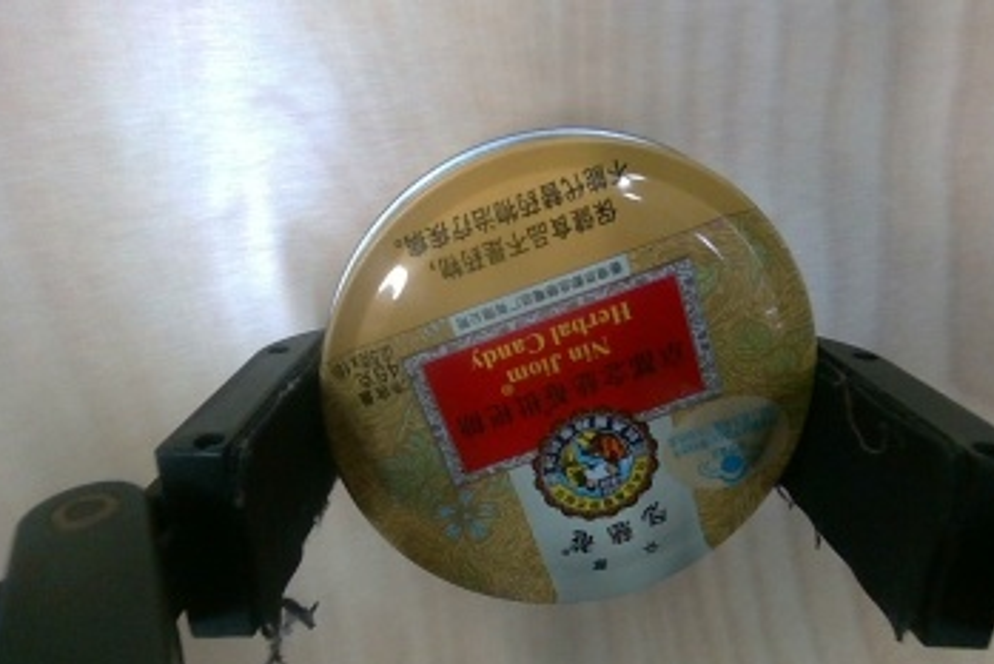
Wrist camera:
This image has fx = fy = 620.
Q: What distance is the round gold candy tin from the camera at?
A: 3.0 inches
Q: To grasp the round gold candy tin, what opening width is needed?
A: 2.5 inches
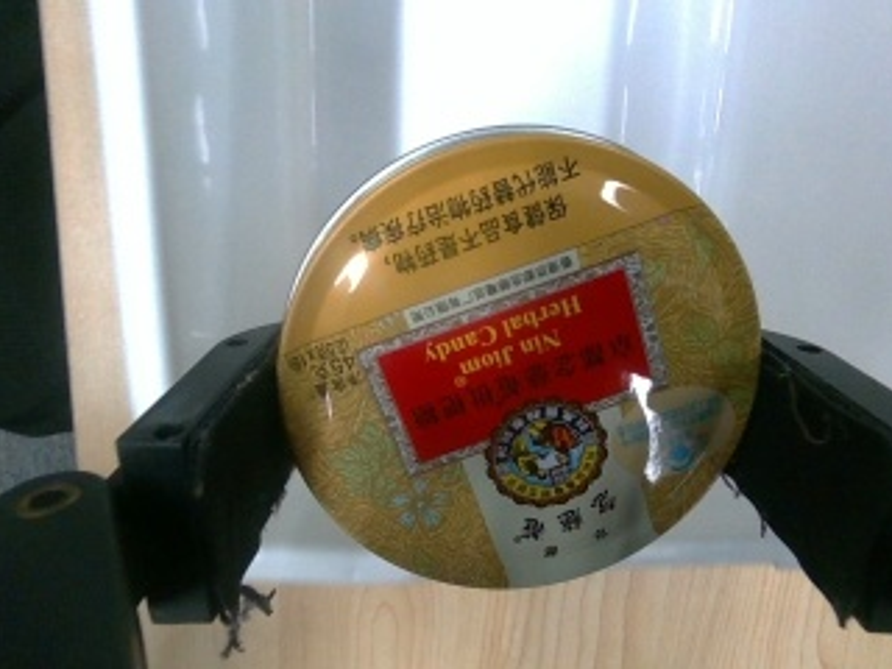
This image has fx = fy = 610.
Q: What distance is the red label from the camera at?
A: 3.1 inches
Q: To grasp the red label, what opening width is needed?
A: 0.5 inches
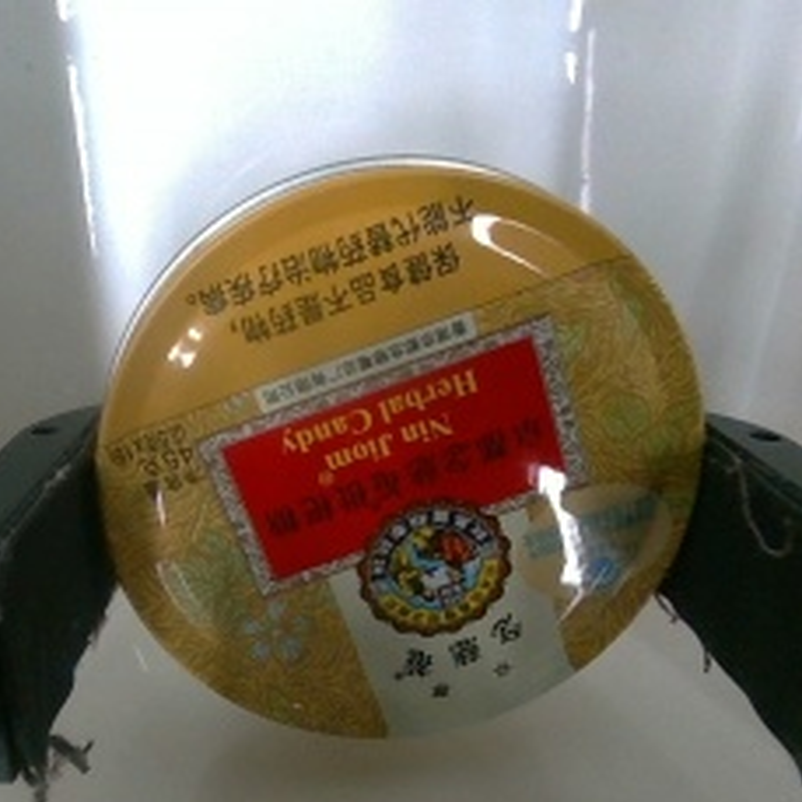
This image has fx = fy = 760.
Q: What distance is the round gold candy tin from the camera at?
A: 3.1 inches
